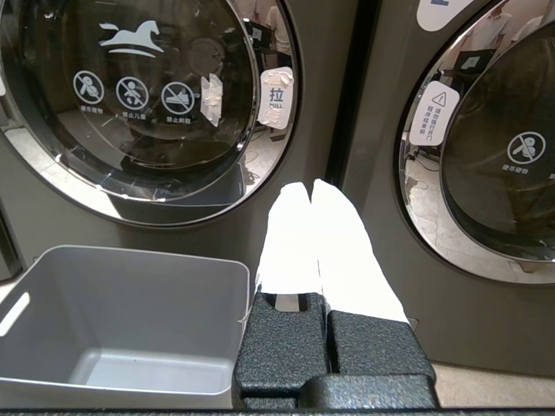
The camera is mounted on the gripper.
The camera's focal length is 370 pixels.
Does the spot at pixel (148, 182) appear deeper in the image than the spot at pixel (546, 178)?
1. No
2. Yes
2.
As seen in the photo, which lies farther from the camera: the spot at pixel (134, 307) or the spot at pixel (458, 205)?
1. the spot at pixel (134, 307)
2. the spot at pixel (458, 205)
1.
Tell me how far into the scene the spot at pixel (530, 362) sits, measured from the camera.
1. 8.4 inches
2. 33.7 inches
3. 16.8 inches
2.
Is the distance from the camera to the spot at pixel (182, 188) smaller than the distance from the camera to the spot at pixel (486, 88)?
1. Yes
2. No
2.
Let me check the distance from the spot at pixel (134, 307) to the spot at pixel (530, 362).
1. 19.9 inches
2. 6.3 inches
3. 35.4 inches
4. 11.2 inches
3.
